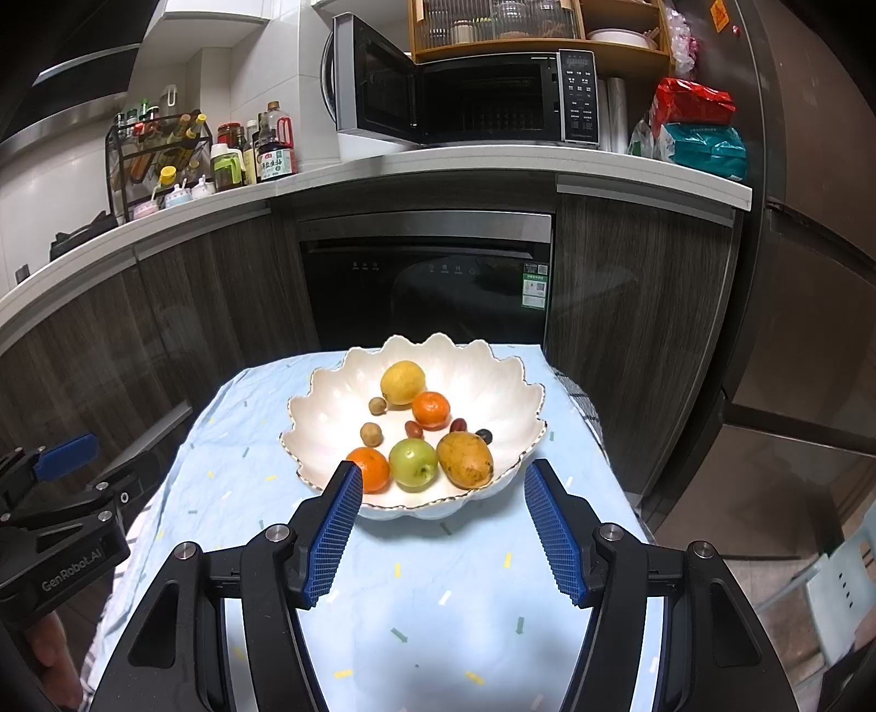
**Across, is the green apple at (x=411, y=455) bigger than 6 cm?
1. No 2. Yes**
1. No

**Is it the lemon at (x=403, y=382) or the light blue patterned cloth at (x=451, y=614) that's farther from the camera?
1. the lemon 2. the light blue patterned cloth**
1. the lemon

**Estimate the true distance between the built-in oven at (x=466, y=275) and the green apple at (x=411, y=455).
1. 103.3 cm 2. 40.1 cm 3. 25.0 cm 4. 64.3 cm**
2. 40.1 cm

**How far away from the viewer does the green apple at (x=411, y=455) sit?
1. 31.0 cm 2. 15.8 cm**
1. 31.0 cm

